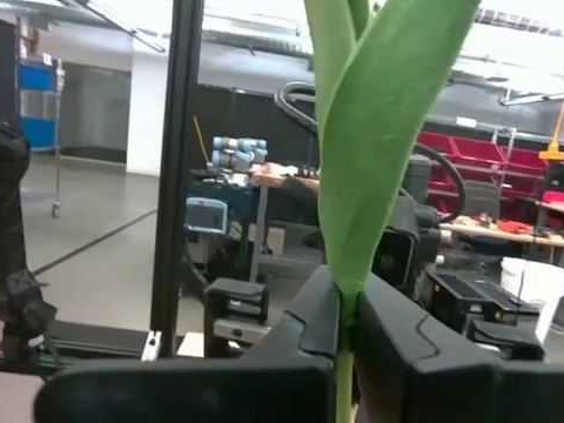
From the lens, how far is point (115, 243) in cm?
359.1

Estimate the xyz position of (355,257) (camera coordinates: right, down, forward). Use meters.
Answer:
(0.017, 0.011, 0.087)

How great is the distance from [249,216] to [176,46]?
2194 mm

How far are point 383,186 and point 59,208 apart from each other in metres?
4.911

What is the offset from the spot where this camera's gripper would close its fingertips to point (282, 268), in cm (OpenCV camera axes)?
(-0.5, 50.5, 340.4)

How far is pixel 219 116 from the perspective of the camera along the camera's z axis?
426.6 centimetres

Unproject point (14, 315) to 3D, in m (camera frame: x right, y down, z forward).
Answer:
(-0.428, 0.167, 0.636)

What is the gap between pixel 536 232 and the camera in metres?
3.078

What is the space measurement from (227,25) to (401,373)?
4.802m

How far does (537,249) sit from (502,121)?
1761mm

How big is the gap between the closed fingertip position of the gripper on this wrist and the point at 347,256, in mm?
23

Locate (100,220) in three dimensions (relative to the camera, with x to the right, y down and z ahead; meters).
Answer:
(-1.921, 0.094, 4.169)

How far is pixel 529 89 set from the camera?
409.5 centimetres

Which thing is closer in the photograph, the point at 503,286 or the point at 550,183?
the point at 503,286

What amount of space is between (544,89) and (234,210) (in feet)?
12.569

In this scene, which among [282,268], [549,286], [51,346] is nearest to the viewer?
[51,346]

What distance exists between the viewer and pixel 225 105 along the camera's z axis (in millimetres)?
4273

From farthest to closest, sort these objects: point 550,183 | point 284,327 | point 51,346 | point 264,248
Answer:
point 550,183 > point 264,248 > point 51,346 > point 284,327

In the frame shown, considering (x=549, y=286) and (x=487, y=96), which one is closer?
(x=549, y=286)

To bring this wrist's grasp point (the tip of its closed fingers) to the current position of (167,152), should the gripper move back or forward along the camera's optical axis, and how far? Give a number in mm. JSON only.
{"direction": "forward", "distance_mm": 473}

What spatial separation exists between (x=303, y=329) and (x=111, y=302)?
2780mm

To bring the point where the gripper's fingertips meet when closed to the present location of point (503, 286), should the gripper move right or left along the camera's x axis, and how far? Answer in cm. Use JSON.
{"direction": "right", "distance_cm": 147.6}

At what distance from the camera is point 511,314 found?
78.92 inches

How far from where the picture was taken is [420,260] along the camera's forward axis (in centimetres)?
20.1

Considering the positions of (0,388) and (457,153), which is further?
(457,153)

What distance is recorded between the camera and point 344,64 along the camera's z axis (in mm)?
79

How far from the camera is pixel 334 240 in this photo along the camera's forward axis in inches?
3.44
